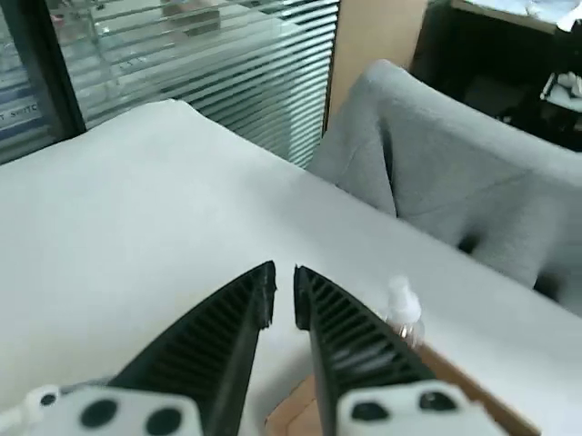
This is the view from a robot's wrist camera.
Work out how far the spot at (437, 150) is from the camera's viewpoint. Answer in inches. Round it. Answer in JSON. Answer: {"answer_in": 18}
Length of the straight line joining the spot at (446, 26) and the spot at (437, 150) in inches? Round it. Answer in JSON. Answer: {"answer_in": 45}
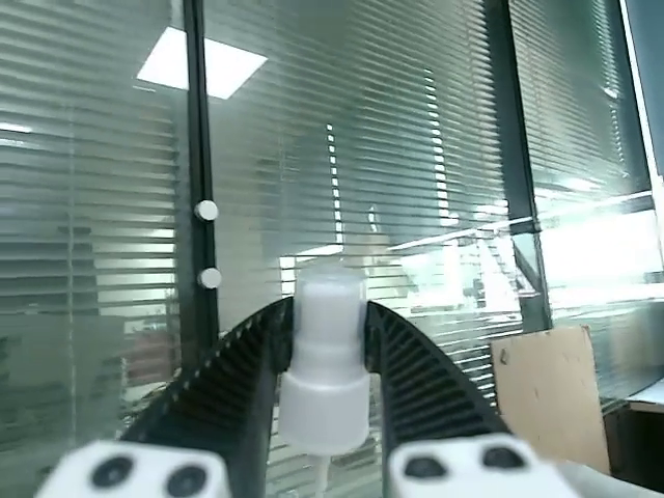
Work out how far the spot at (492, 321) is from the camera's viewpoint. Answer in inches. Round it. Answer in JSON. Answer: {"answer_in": 42}
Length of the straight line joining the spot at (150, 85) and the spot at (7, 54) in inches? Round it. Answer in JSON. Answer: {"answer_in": 6}
